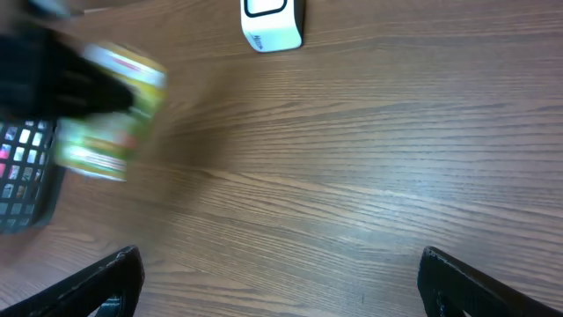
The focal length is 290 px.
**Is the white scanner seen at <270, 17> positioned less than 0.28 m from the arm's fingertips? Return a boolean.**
false

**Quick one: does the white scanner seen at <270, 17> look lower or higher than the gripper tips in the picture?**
higher

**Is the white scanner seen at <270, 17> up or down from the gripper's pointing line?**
up

